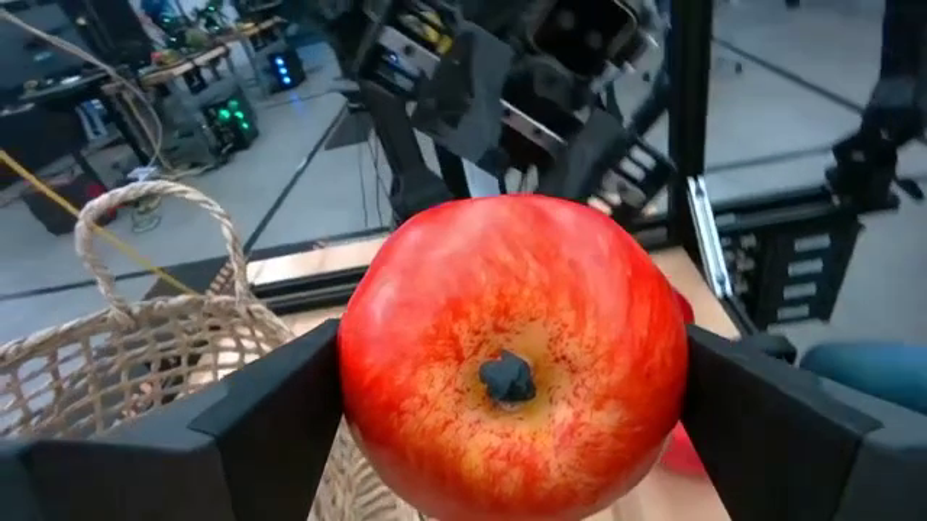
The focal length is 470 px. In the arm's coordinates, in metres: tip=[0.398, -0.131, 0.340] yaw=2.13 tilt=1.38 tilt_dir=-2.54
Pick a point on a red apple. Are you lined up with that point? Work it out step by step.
Red apple: pixel (513, 333)
Going straight down, the gripper lands at: (510, 346)
Gap right in the image ≈ 0.002 m
Gap up in the image ≈ -0.019 m (measured in the arm's xy plane; from this camera angle, the point appears above the landing spot)
Image right, in the arm's axes = (cos(yaw), sin(yaw)) = (cos(2.13), sin(2.13)) = (-0.531, 0.848)
Image up, in the arm's axes = (-sin(yaw), cos(yaw)) = (-0.848, -0.531)
Move = gap right × image right + gap up × image up = 0.002 × (-0.531, 0.848) + (-0.019) × (-0.848, -0.531) = (0.015, 0.012) m
New position = tip + move = (0.398, -0.131) + (0.015, 0.012) = (0.413, -0.119) m
Distance to move = √(0.015² + 0.012²) = 0.019 m
Lined up (within 0.02 m)? 0.019 < 0.02, so yes
